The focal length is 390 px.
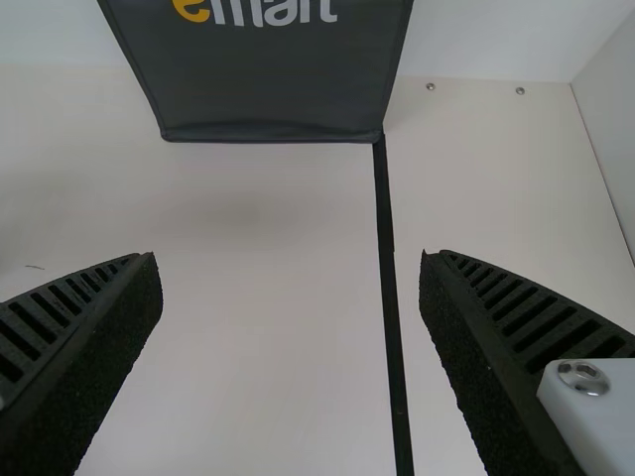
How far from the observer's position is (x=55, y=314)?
8.3cm

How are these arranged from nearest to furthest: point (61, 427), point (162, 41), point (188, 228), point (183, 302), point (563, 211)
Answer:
point (61, 427) < point (162, 41) < point (183, 302) < point (188, 228) < point (563, 211)

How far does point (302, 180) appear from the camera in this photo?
507mm

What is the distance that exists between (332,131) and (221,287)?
24.9cm

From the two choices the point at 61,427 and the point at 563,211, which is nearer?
the point at 61,427

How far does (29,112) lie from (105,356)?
606mm

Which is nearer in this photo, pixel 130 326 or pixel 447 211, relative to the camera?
pixel 130 326

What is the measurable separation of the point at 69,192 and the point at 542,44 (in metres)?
0.668

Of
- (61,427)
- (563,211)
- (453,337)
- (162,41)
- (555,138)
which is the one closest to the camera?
(61,427)

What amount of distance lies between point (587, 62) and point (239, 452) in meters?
0.695

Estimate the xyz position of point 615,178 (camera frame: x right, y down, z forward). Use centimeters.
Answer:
(39.9, -7.9, 51.7)

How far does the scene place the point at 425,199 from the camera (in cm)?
50.4

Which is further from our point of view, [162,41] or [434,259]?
[162,41]

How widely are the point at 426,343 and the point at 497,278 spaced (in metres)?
0.355

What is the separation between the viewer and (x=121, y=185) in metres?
0.491

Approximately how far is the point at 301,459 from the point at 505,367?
361 millimetres

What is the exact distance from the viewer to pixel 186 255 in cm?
45.5

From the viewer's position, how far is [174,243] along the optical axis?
1.512 ft

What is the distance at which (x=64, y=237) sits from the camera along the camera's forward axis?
0.458 meters

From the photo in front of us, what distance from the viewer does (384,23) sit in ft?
1.223

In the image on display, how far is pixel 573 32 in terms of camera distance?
0.529 meters

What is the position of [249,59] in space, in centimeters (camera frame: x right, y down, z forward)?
(-7.1, -18.4, 40.1)

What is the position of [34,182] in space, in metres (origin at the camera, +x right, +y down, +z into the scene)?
(-0.359, -0.069, 0.487)
